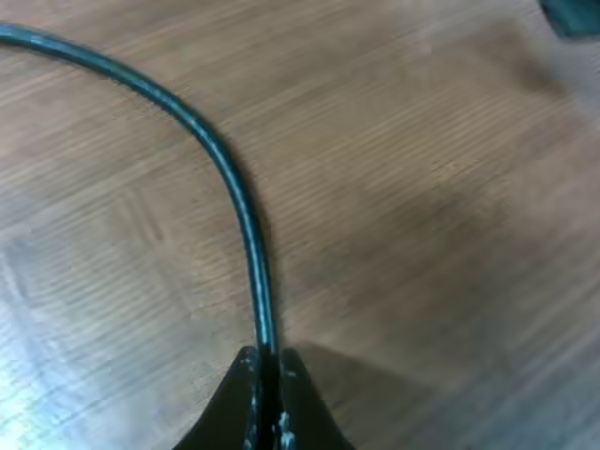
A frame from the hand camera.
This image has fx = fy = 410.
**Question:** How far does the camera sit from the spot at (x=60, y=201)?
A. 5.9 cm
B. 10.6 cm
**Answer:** B.

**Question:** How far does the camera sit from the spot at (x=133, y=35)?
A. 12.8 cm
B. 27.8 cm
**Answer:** A.

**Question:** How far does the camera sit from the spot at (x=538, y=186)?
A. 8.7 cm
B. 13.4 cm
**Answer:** B.

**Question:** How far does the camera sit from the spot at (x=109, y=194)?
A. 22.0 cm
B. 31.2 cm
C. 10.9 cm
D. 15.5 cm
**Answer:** C.

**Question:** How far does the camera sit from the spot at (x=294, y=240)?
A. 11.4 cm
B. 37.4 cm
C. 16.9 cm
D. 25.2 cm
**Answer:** A.

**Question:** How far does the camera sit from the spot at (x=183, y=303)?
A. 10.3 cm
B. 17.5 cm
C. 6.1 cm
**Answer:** A.

